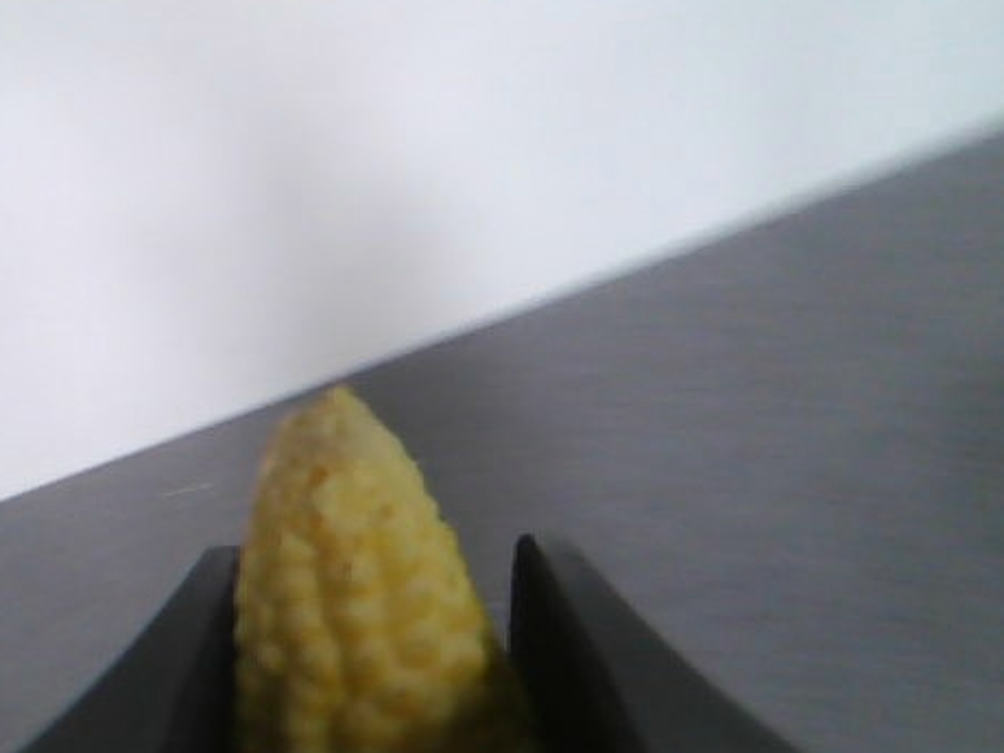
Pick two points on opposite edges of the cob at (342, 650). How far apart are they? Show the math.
Real span: about 2.3 cm
Endpoints: (236, 650), (503, 650)
Span in the image = 503 - 236 = 267 px
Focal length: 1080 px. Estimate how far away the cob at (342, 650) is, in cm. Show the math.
Distance from the camera = focal length * real span / span in the image = 1080 * 2.3 / 267 = 9.3 cm
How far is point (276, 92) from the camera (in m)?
0.448
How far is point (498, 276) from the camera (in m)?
0.571
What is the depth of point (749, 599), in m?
0.487
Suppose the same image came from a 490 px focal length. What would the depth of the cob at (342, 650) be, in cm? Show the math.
Distance from the camera = focal length * real span / span in the image = 490 * 2.3 / 267 = 4.2 cm
